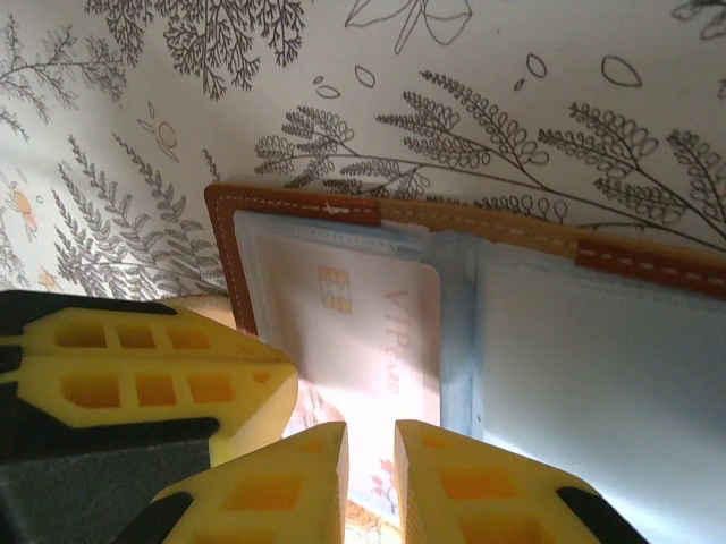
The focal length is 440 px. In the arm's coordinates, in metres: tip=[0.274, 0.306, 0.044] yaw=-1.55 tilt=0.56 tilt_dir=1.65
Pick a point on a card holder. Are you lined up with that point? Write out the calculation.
Card holder: pixel (588, 371)
Going straight down, the gripper lands at: (408, 392)
Gap right in the picture ~ 0.036 m
Gap up in the picture ~ 0.018 m
Picture right, in the arm's axes = (cos(yaw), sin(yaw)) = (cos(-1.55), sin(-1.55)) = (0.021, -1.000)
Picture up, in the arm's axes = (-sin(yaw), cos(yaw)) = (1.000, 0.021)
Move = gap right * picture right + gap up * picture up = 0.036 * (0.021, -1.000) + 0.018 * (1.000, 0.021) = (0.019, -0.036) m
Goal = tip + move = (0.274, 0.306) + (0.019, -0.036) = (0.293, 0.270) m
Length of the move = sqrt(0.019**2 + (-0.036)**2) = 0.041 m
Lined up (within 0.02 m)? 0.041 >= 0.02, so no
